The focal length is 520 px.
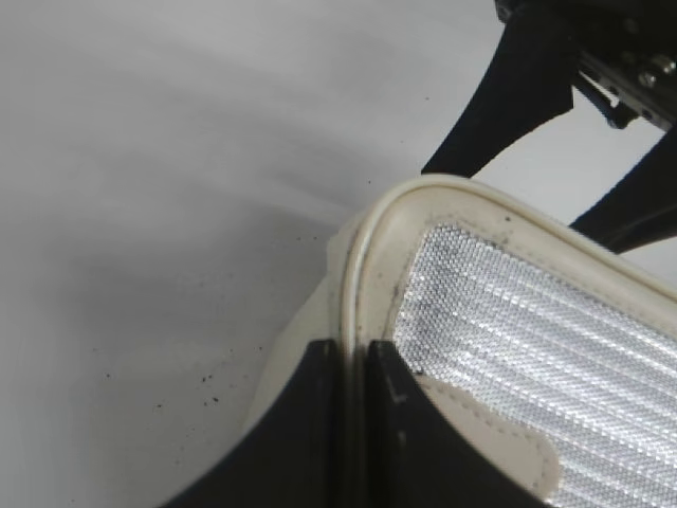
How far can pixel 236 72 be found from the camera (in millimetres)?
320

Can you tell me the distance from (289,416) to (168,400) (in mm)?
177

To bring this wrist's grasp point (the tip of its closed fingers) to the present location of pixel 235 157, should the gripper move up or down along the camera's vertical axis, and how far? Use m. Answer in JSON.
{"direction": "up", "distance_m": 0.081}

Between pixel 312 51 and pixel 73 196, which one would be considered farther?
pixel 312 51

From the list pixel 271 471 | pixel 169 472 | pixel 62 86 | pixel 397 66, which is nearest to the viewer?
pixel 271 471

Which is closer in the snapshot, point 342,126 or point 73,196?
point 73,196

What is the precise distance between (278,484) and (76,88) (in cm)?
29.0

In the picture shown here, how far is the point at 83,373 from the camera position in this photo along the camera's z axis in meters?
0.238

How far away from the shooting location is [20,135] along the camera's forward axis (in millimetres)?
276

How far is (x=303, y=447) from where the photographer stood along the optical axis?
3.00 inches

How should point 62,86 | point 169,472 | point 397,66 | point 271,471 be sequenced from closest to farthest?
point 271,471 < point 169,472 < point 62,86 < point 397,66

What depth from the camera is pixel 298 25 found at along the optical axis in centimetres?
34.4

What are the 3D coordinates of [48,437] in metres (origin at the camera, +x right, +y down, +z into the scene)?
(-0.124, 0.086, 0.225)

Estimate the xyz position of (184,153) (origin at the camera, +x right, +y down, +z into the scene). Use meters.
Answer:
(-0.086, -0.046, 0.291)

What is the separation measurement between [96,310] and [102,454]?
6.4cm

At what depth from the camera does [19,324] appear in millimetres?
240

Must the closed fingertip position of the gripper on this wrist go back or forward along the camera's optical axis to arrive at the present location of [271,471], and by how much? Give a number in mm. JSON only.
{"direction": "back", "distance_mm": 50}

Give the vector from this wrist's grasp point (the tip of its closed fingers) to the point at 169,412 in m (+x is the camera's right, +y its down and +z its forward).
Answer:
(-0.080, 0.045, 0.119)

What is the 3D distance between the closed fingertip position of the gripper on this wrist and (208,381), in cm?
14.6

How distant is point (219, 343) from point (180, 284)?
0.036 meters

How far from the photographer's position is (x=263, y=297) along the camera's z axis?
0.268 meters

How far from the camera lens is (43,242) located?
0.843ft

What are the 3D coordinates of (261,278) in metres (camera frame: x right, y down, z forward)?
(-0.040, 0.022, 0.272)

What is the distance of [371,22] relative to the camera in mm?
358

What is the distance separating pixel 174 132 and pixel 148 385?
0.138m
